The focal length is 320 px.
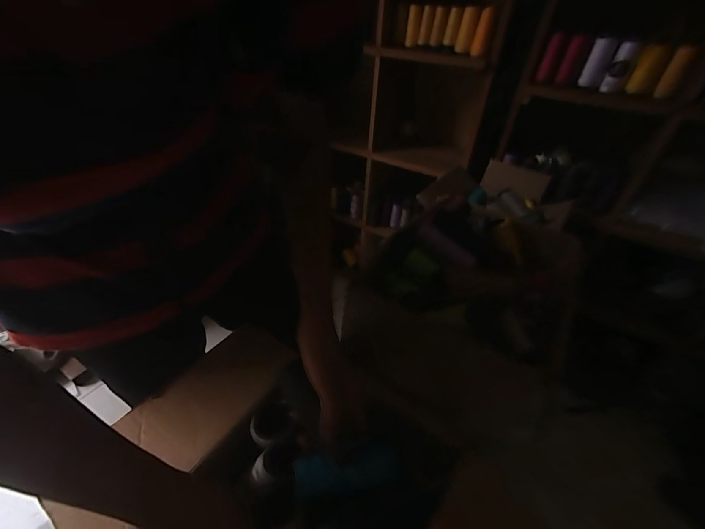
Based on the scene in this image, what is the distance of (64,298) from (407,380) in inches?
17.64

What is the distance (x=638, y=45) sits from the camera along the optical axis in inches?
25.25

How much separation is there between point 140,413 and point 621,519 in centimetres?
144.5

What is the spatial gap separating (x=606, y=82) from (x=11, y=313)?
1.092m

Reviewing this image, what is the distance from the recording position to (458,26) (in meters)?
0.846

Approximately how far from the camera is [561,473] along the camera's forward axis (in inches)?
46.15

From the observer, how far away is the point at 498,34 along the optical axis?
0.788 meters

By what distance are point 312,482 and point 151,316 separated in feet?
0.913

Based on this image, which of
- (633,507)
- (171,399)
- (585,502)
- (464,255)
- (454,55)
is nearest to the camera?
(171,399)

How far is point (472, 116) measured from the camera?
3.058ft

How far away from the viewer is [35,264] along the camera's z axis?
29.5cm

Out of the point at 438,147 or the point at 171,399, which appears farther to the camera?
the point at 438,147

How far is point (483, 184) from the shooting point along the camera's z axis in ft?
3.127

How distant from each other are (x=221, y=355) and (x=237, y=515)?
0.190 meters

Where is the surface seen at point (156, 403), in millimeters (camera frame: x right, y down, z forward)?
(-232, 165, 375)

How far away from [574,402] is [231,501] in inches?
50.65

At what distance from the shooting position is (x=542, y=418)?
1241 millimetres

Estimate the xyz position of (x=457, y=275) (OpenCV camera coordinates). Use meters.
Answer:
(0.154, 0.016, 0.467)

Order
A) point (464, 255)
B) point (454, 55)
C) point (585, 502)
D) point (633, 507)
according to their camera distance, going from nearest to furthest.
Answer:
point (464, 255) < point (454, 55) < point (633, 507) < point (585, 502)

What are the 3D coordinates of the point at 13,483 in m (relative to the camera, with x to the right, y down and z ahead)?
(-0.238, 0.154, 0.223)

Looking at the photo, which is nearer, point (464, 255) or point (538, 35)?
point (464, 255)

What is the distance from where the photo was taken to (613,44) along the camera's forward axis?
691 millimetres
